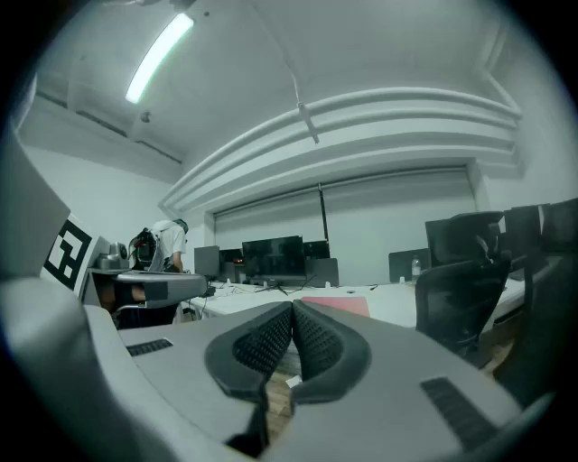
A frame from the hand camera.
Guess how far point [302, 199] is from the lens. Roughly is fine.
1.6 meters

Please tell me the depth of point [278, 280] as seen from the camera. Roughly is fine.
1.2 meters

Estimate depth: point [323, 281]. Roughly is fine.
1.1 meters

what is distance between point [266, 170] and point [396, 249]
Roughly is fine.
1.6 meters

Compare point [218, 277] with point [314, 121]: which one is closer to the camera?
point [314, 121]

Distance of point [396, 249] from camera < 2.5 meters? Return a boolean.
true

distance camera point [266, 170]
Roughly is fine.
1.5 meters

Point [323, 281] from point [278, 280], distance? Roughly is fine.
0.4 meters

